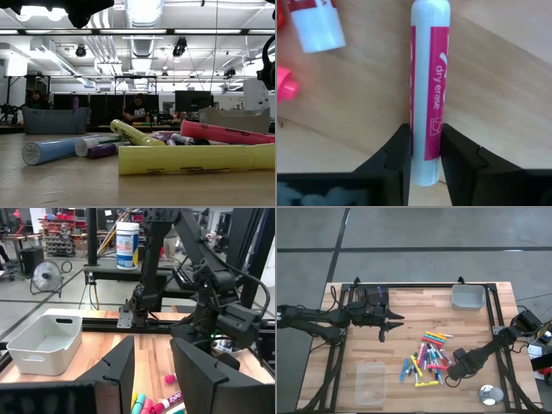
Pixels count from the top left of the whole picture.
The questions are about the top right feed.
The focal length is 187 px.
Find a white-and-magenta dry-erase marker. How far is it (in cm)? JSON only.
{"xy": [427, 86], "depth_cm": 8.3}
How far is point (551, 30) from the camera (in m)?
0.09
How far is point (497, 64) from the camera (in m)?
0.10
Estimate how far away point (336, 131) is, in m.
0.11
